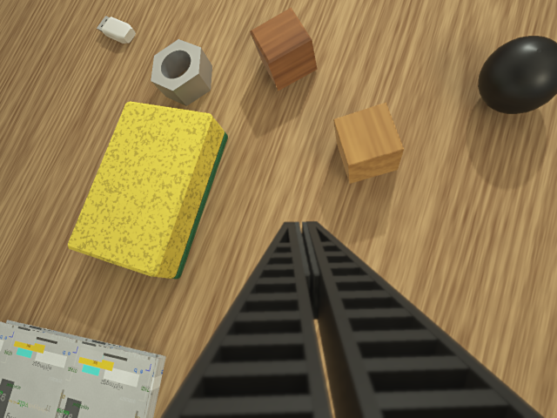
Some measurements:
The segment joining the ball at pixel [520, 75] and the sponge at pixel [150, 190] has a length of 0.213 m.
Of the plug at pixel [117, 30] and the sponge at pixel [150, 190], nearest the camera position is the sponge.
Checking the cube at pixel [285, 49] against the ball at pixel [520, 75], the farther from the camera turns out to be the cube.
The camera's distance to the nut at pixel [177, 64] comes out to 0.256 m.
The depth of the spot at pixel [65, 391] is 0.206 m.
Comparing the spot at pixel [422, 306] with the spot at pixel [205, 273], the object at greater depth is the spot at pixel [205, 273].
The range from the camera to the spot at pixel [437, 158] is 0.199 m.
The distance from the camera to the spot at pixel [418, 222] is 0.192 m.
